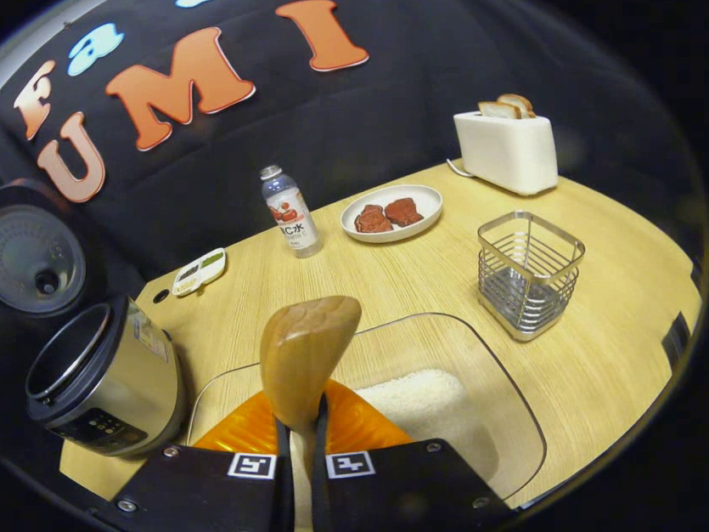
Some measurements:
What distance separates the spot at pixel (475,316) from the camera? About 10.8in from the camera.
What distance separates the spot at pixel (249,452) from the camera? About 2.7in from the camera.
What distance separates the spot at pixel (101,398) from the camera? About 5.1in from the camera.
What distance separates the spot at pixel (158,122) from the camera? About 17.9in from the camera.
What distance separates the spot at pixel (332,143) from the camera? About 24.2in from the camera.
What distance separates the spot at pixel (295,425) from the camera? About 3.6in from the camera.
